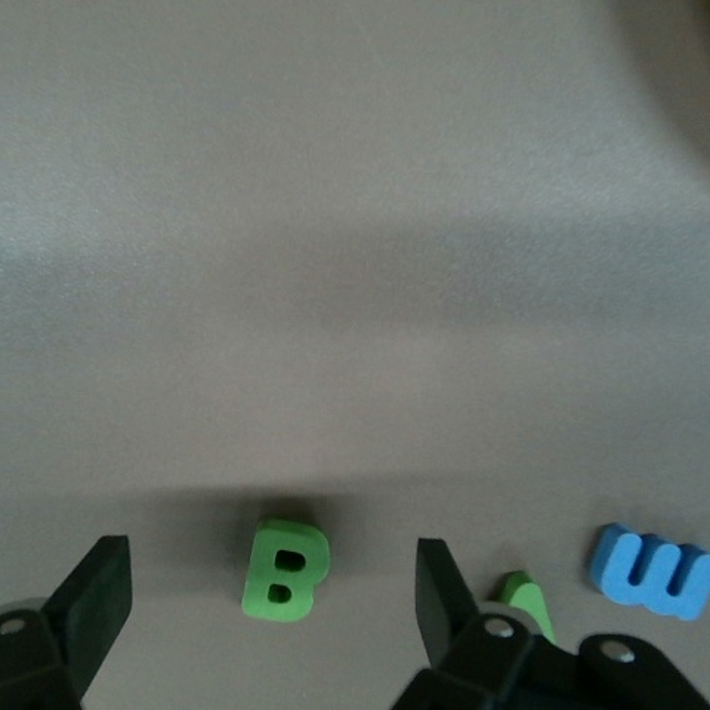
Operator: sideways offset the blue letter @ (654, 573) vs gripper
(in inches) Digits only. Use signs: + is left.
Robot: -4.8
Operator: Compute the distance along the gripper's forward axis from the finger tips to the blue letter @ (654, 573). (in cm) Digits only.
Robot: 2.0
